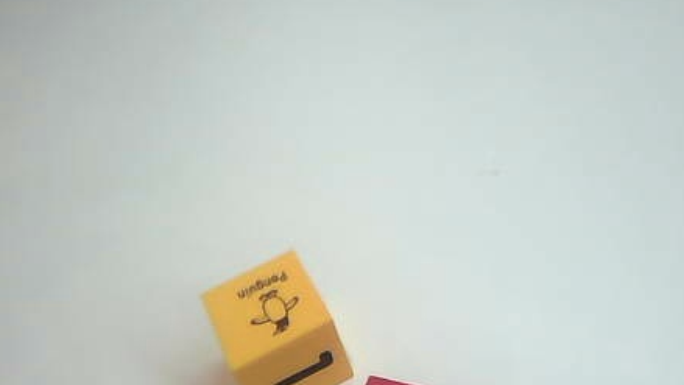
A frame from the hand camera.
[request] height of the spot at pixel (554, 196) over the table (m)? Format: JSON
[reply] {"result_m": 0.000}
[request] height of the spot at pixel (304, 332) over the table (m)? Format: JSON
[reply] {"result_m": 0.050}
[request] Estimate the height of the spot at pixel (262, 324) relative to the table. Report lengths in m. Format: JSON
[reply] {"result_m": 0.050}
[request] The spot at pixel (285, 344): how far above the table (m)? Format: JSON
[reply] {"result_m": 0.049}
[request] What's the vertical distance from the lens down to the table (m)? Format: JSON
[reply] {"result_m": 0.300}
